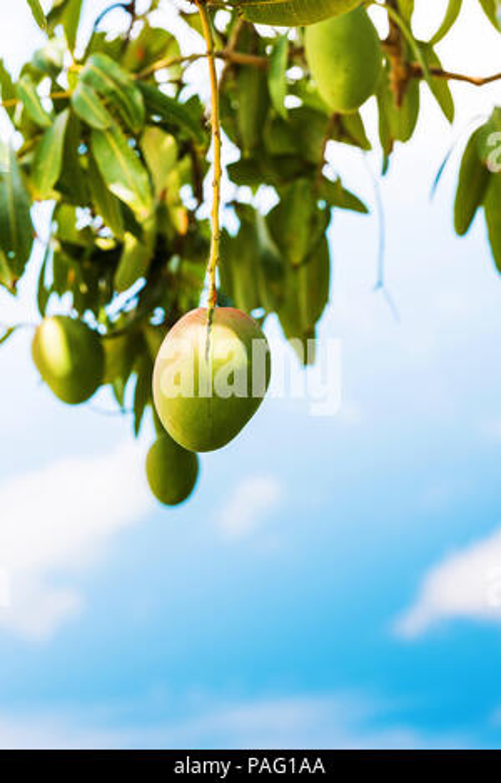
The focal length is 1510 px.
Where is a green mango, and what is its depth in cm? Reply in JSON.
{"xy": [211, 378], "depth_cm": 109.3}
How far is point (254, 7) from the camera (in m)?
1.051
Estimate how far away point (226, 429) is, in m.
1.104
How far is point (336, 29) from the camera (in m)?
1.549
